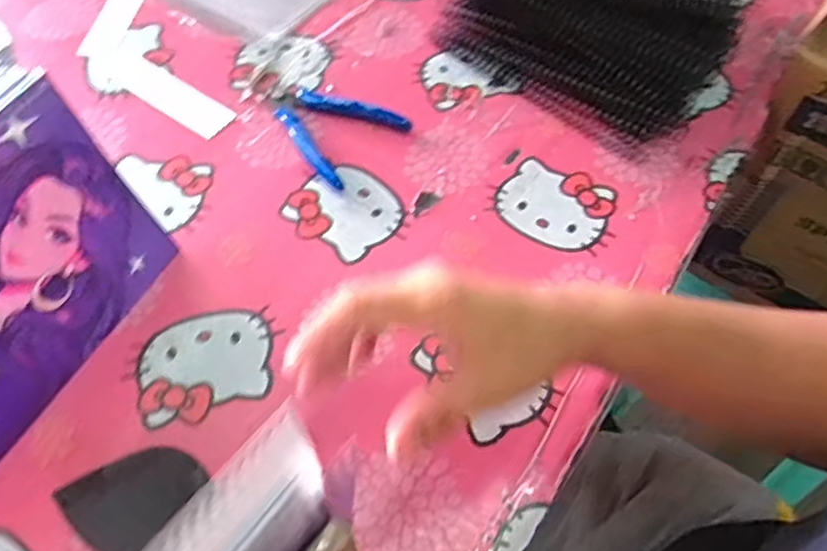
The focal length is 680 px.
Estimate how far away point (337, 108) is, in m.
0.526
